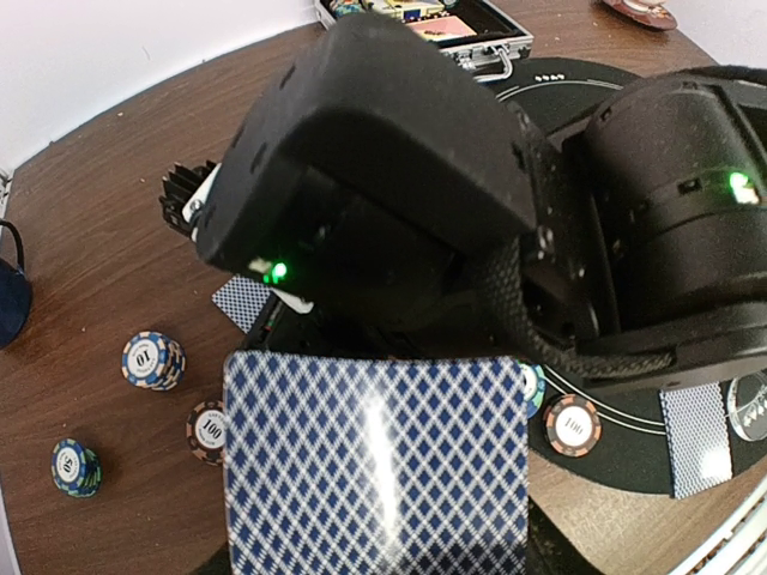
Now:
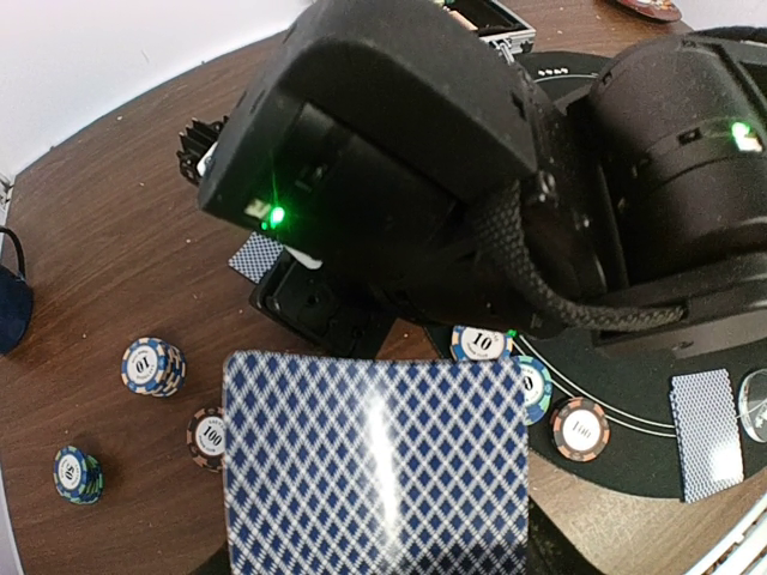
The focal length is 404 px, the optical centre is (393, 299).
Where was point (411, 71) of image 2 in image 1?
moved
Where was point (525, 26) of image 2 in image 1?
[523, 33]
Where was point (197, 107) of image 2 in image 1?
[198, 105]
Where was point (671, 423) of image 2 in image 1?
[661, 421]
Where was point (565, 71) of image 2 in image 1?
[561, 77]
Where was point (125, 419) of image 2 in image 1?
[124, 413]
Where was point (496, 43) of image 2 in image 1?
[495, 49]
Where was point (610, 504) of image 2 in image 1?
[601, 499]
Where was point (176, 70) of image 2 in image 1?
[178, 67]
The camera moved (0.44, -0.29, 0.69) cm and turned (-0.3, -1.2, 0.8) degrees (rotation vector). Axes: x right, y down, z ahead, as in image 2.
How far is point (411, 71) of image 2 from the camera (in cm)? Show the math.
In image 1: it moved, so can't triangulate
Estimated depth ≈ 6.1 cm
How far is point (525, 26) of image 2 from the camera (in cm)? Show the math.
In image 1: (523, 33)
Lens distortion: too large to triangulate
Estimated depth ≈ 37.7 cm
